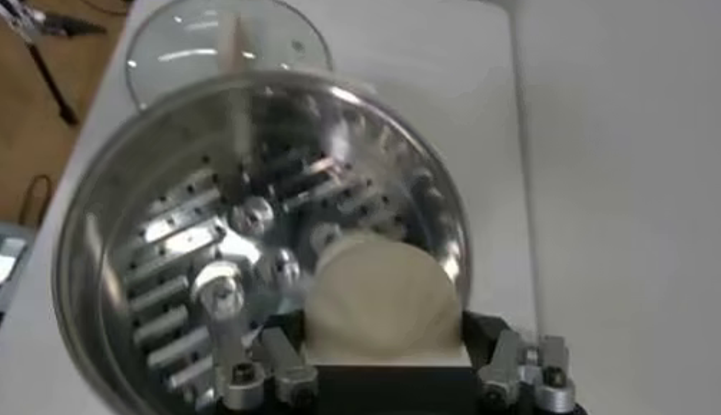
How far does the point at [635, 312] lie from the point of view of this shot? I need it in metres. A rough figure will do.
0.42 metres
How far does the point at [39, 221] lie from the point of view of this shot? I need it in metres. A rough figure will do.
1.30 metres
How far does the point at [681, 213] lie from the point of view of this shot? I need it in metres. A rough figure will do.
0.38 metres
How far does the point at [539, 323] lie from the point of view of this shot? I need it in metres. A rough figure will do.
0.57 metres
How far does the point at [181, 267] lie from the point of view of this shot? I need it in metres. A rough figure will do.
0.39 metres
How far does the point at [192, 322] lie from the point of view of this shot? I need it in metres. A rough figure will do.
0.37 metres
